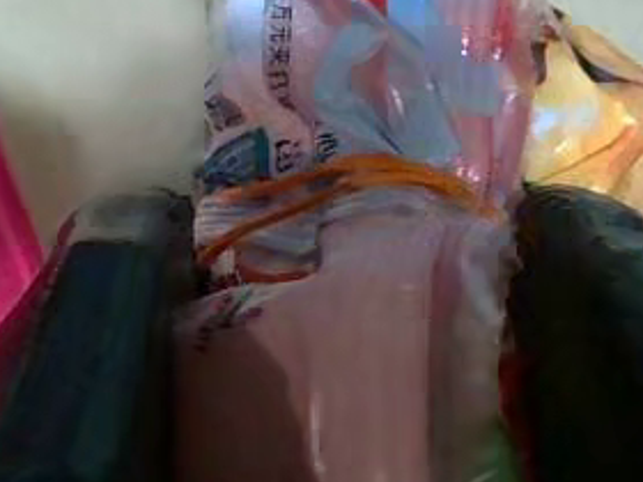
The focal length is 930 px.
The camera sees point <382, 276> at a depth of 0.075 m.
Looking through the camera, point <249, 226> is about 0.092 m away.
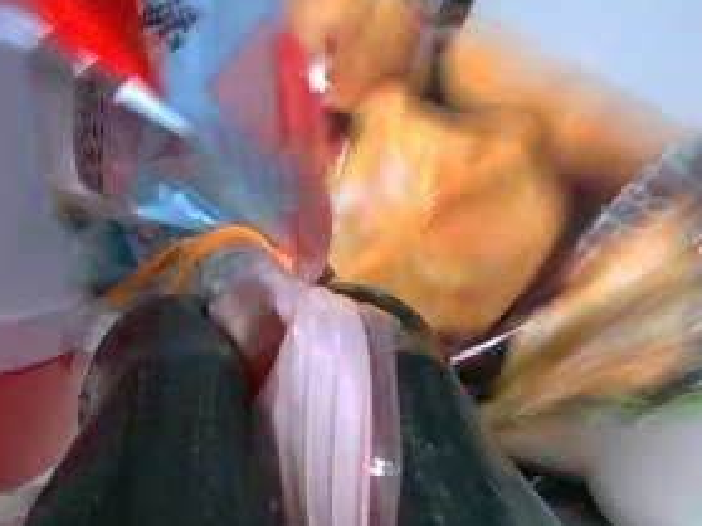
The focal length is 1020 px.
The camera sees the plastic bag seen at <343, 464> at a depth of 0.069 m.
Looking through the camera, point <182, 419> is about 0.069 m away.
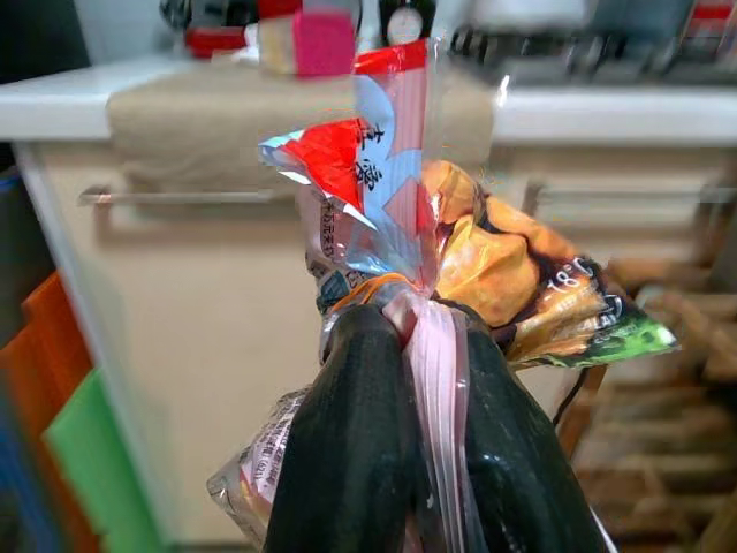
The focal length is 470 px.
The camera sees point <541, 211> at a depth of 0.470 m.
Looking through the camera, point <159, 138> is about 0.393 m away.
